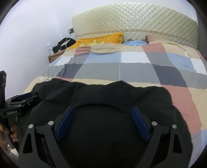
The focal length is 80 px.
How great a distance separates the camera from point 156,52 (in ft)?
1.445

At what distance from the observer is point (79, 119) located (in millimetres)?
100

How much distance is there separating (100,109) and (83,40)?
0.942 metres

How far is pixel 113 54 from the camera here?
0.549 m

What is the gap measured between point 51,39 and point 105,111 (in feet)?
5.097

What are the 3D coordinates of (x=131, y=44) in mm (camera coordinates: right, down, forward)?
(266, -385, 638)

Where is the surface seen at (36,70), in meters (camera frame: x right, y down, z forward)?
(-1.044, -0.239, 0.927)

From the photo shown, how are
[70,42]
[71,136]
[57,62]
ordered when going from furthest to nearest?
[70,42] > [57,62] > [71,136]

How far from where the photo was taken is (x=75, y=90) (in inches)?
5.92

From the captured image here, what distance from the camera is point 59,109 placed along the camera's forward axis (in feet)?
0.395

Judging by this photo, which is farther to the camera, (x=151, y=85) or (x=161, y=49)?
(x=161, y=49)

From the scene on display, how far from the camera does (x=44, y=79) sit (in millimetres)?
508

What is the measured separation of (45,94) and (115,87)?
0.550 ft

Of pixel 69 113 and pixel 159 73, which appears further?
pixel 159 73

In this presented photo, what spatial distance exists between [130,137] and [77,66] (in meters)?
0.532

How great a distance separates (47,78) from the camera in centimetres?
50.5

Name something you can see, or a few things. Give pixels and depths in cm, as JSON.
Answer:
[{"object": "headboard", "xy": [135, 21], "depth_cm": 58.7}]

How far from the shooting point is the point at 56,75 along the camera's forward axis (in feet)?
1.647
